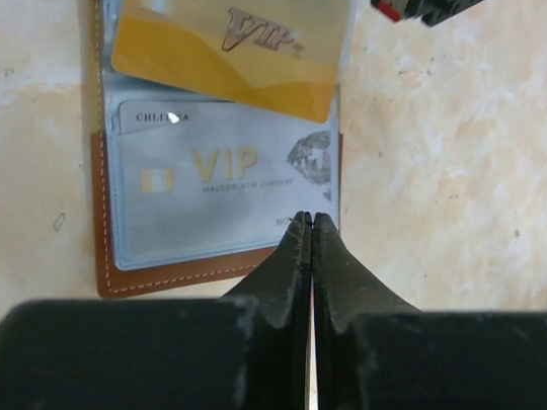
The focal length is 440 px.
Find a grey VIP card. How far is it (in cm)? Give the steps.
Location: (226, 165)
Edge pixels: (224, 102), (224, 253)
Size in the image = 253 - 102 = 151 px
Actual size ~ 6.0 cm
Depth = focal length * actual size / size in the image = 440 * 6.0 / 151 = 17.5 cm
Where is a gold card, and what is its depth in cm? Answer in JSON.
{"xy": [232, 28], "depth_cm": 16.4}
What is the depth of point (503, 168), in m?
0.286
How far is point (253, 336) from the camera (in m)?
0.034
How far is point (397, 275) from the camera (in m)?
0.239
